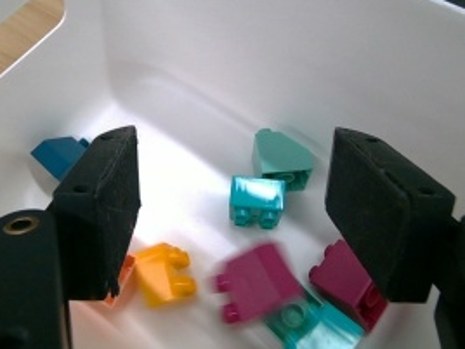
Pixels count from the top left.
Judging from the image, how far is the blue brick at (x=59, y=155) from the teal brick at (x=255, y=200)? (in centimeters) Roughly 13.1 cm.
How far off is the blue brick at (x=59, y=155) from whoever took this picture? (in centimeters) Approximately 24.9 cm.
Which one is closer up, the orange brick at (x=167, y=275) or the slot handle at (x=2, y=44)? The orange brick sits closer.
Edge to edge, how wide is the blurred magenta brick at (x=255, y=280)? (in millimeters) Around 36 mm, I'd say.
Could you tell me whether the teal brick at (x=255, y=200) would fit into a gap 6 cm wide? Yes.
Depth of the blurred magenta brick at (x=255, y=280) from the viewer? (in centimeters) Looks like 19.6 cm.
